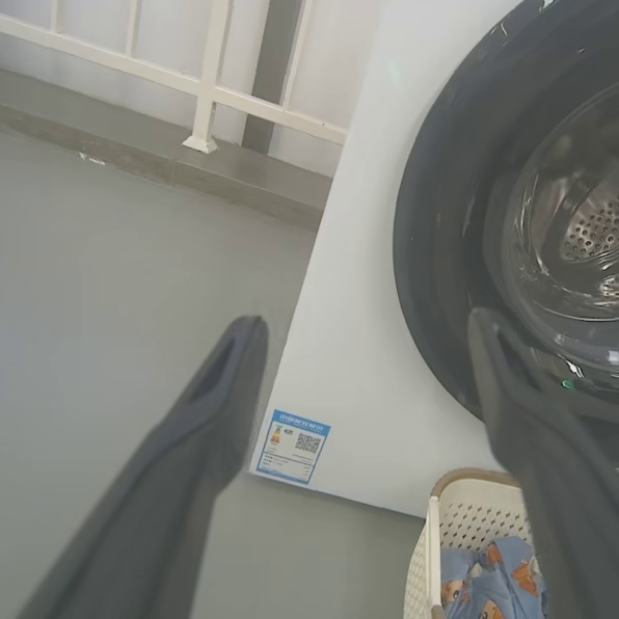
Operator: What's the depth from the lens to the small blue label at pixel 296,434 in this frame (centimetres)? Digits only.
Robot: 59.0
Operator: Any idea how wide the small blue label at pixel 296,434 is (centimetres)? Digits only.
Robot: 6.6
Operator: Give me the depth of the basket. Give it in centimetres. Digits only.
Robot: 61.0
